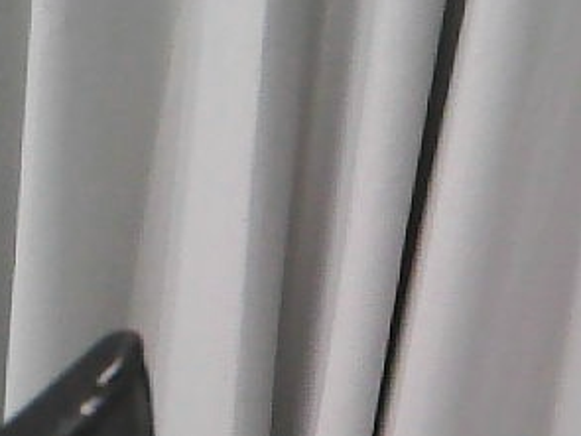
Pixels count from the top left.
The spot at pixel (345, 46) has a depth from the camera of 62.0 cm.
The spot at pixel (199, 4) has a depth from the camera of 62.4 cm.
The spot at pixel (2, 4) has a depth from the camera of 65.0 cm.
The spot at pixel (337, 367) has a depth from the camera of 63.4 cm.
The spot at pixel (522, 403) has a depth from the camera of 66.5 cm.
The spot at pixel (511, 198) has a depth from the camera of 61.4 cm.
